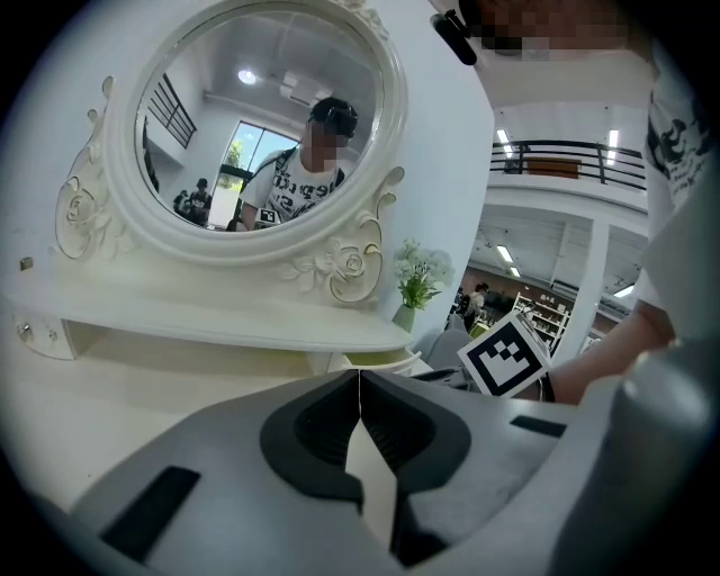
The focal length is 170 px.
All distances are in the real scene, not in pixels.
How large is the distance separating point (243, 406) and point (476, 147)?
37.68 inches

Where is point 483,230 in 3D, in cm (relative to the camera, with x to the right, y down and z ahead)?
(272.0, -126.8, 316.0)

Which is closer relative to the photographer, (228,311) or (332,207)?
(228,311)

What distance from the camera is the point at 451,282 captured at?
0.321 m

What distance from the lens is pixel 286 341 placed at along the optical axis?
19.3cm

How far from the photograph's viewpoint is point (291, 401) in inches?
2.59

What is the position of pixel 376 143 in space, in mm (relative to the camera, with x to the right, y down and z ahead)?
(33, -281, 272)

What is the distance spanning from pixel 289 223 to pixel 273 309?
141 mm

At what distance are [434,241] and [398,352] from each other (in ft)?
1.252

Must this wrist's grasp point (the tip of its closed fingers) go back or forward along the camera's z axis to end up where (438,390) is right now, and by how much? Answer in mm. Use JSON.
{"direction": "back", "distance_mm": 37}

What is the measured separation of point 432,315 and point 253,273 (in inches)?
25.39

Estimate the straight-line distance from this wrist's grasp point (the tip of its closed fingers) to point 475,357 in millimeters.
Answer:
112

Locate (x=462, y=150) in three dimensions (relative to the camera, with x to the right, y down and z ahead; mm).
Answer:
(377, -502, 463)

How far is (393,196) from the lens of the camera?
12.68 inches

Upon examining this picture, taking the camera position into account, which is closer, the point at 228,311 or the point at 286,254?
the point at 228,311

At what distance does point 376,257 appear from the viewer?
361 mm

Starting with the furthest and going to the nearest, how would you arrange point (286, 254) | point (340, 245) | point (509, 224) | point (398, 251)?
point (509, 224)
point (398, 251)
point (340, 245)
point (286, 254)

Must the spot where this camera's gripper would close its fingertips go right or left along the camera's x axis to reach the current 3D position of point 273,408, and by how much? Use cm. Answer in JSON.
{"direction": "left", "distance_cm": 4.3}

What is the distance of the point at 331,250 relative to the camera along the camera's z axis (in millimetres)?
306

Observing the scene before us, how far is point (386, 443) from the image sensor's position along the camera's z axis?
0.077m

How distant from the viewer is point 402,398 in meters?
0.069

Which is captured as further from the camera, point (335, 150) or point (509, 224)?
point (509, 224)

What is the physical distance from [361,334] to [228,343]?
0.189 m

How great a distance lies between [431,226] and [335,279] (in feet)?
1.134

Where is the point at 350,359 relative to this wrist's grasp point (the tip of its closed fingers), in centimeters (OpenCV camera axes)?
(-2.1, 5.2, 12.7)

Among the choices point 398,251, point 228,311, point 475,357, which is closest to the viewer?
point 475,357

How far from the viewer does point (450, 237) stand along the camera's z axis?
562mm
